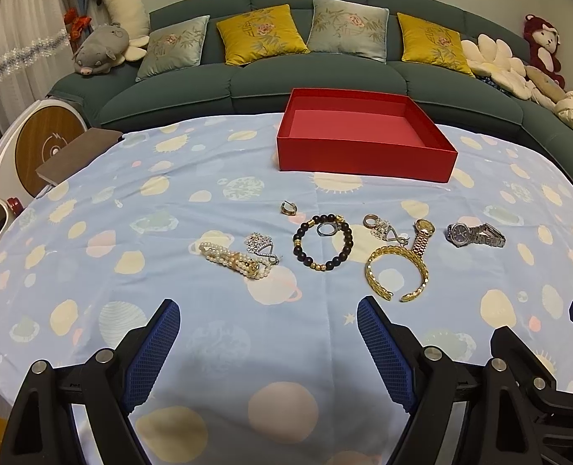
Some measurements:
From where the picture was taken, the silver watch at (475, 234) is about 23.8 cm away.
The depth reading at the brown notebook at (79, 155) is 43.1 cm.
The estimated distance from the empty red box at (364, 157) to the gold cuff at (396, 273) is 15.7 cm.
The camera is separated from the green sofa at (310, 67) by 89.7 cm.
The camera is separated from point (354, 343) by 17.7 cm.
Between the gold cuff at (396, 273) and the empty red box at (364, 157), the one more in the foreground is the gold cuff.
